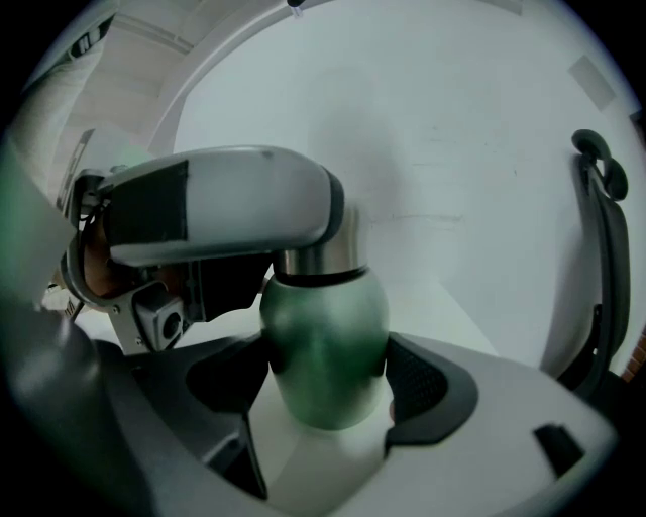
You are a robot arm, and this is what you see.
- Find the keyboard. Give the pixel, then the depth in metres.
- I don't see a keyboard.
